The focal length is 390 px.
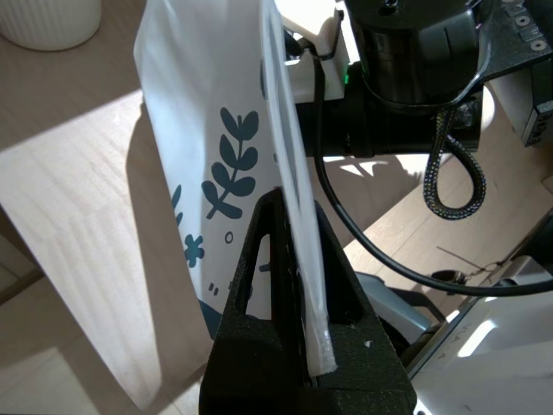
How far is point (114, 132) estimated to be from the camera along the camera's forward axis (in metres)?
0.306

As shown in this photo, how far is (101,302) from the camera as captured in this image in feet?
0.837

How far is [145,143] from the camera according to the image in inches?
12.22

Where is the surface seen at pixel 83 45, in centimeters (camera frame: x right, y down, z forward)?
(-16.8, -14.0, 32.9)

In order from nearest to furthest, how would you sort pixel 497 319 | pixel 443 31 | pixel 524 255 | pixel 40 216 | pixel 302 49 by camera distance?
pixel 443 31, pixel 302 49, pixel 40 216, pixel 497 319, pixel 524 255

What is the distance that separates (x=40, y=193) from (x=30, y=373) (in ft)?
2.797

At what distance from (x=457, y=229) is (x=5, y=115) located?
1.312m

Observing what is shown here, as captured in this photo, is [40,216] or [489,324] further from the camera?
[489,324]

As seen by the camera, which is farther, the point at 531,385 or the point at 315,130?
the point at 531,385

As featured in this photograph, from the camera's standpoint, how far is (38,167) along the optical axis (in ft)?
0.916

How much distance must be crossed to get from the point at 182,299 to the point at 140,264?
0.127 ft

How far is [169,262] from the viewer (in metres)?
0.280

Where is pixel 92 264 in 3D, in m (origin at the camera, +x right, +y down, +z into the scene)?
(-0.128, 0.039, 0.263)

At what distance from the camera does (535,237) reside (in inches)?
22.31

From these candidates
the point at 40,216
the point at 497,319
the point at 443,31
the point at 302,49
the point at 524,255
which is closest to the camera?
the point at 443,31

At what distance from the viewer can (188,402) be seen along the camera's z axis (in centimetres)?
91.2

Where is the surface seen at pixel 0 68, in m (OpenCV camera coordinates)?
(-0.223, -0.112, 0.301)

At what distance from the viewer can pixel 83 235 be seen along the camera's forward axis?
10.57 inches

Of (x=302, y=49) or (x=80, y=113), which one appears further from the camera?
(x=80, y=113)

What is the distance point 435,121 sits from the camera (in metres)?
0.216

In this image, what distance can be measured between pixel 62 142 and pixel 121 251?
100mm

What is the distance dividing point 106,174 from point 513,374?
35.6cm

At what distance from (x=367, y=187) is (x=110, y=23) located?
27.2 centimetres
